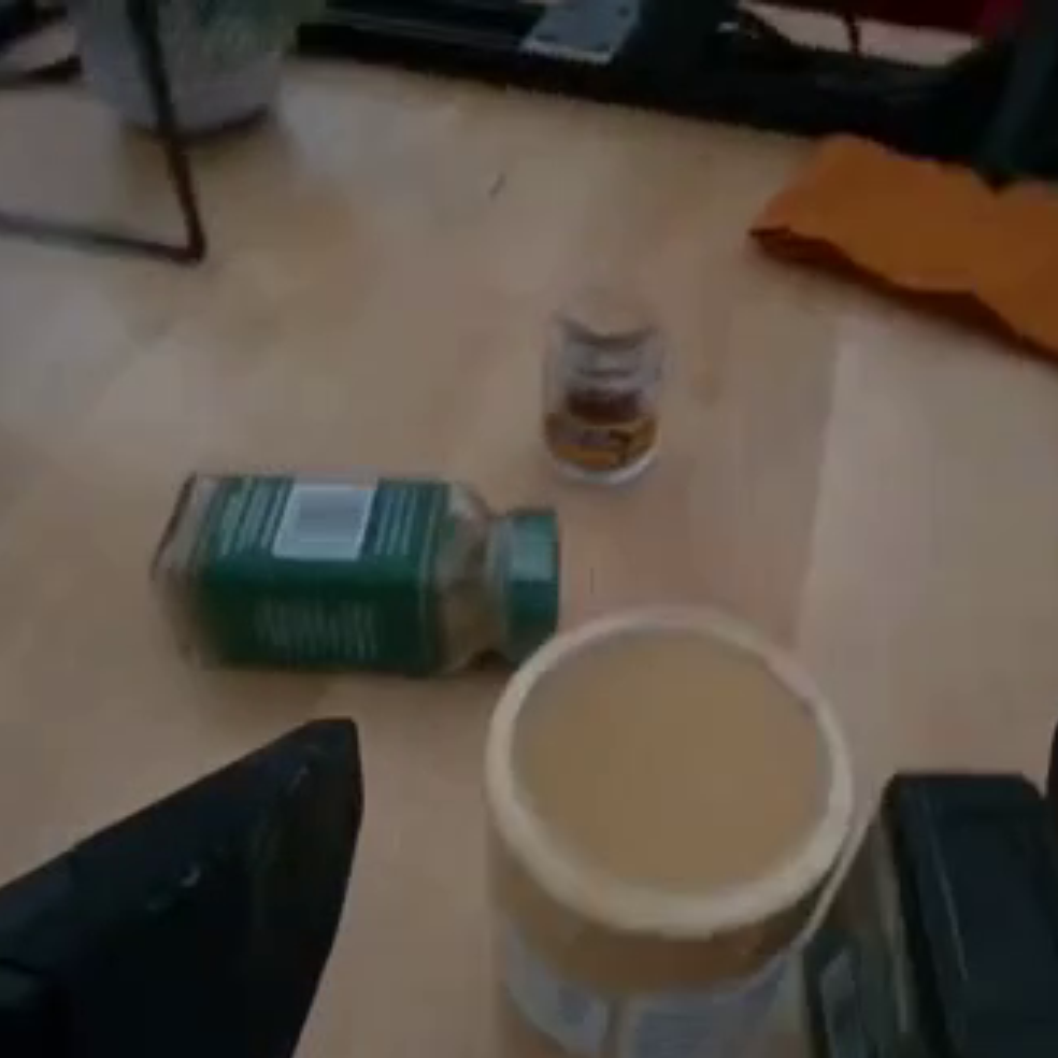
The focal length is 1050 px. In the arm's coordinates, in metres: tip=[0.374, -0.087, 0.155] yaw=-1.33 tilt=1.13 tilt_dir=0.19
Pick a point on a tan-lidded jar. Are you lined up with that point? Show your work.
Tan-lidded jar: pixel (669, 775)
Spot straight below the gripper: (655, 964)
Offset right in the image ≈ 0.003 m
Offset up in the image ≈ 0.032 m
Image right, in the arm's axes = (cos(yaw), sin(yaw)) = (cos(-1.33), sin(-1.33)) = (0.238, -0.971)
Image up, in the arm's axes = (-sin(yaw), cos(yaw)) = (0.971, 0.238)
Move = offset right × image right + offset up × image up = 0.003 × (0.238, -0.971) + 0.032 × (0.971, 0.238) = (0.032, 0.005) m
Target = tip + move = (0.374, -0.087) + (0.032, 0.005) = (0.406, -0.082) m
Distance to move = √(0.032² + 0.005²) = 0.032 m
Lined up (within 0.02 m)? 0.032 ≥ 0.02, so no
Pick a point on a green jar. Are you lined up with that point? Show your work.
Green jar: pixel (320, 569)
Spot straight below the gripper: (655, 964)
Offset right in the image ≈ -0.077 m
Offset up in the image ≈ 0.133 m
Image right, in the arm's axes = (cos(yaw), sin(yaw)) = (cos(-1.33), sin(-1.33)) = (0.238, -0.971)
Image up, in the arm's axes = (-sin(yaw), cos(yaw)) = (0.971, 0.238)
Move = offset right × image right + offset up × image up = -0.077 × (0.238, -0.971) + 0.133 × (0.971, 0.238) = (0.111, 0.106) m
Target = tip + move = (0.374, -0.087) + (0.111, 0.106) = (0.485, 0.019) m
Distance to move = √(0.111² + 0.106²) = 0.153 m
Lined up (within 0.02 m)? 0.153 ≥ 0.02, so no
